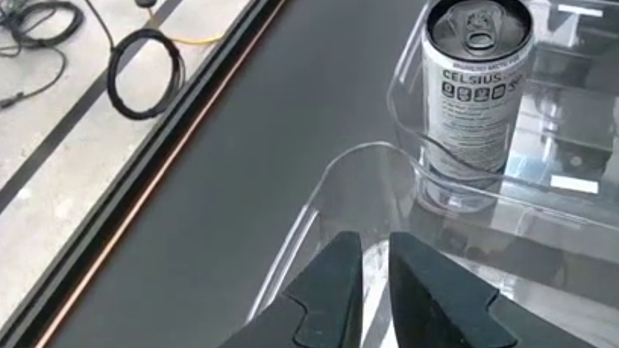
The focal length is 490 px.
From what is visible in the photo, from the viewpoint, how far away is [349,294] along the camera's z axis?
75mm

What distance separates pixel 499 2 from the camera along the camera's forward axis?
25.6 cm

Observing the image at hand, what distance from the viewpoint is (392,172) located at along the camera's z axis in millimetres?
301

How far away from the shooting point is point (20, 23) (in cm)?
222.7

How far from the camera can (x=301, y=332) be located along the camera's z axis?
0.206 ft

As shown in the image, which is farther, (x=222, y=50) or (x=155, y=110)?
(x=155, y=110)

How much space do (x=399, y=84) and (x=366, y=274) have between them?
139 millimetres

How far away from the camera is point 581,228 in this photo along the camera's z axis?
1.125 feet

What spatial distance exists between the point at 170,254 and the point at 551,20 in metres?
0.408

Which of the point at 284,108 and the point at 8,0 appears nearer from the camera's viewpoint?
the point at 284,108

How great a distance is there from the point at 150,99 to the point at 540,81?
149.9 centimetres

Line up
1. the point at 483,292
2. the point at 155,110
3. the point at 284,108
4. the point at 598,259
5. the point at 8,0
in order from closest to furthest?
the point at 483,292, the point at 598,259, the point at 284,108, the point at 155,110, the point at 8,0

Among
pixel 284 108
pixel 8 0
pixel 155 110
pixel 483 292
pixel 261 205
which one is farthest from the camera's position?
pixel 8 0

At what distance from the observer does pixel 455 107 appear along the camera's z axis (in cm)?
26.5

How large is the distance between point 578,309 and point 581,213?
0.234 ft

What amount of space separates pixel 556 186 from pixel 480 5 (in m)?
0.177

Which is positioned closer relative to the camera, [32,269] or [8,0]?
[32,269]

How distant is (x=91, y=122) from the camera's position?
178.3 cm

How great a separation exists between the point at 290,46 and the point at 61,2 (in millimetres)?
2138

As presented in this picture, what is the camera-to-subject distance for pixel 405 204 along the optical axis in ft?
1.258

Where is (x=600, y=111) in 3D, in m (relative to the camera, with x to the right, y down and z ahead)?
(0.241, -0.051, 0.391)

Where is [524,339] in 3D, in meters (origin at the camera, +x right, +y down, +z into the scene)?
(0.027, 0.020, 0.059)

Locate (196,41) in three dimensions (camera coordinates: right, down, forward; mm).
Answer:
(-432, -509, 1913)
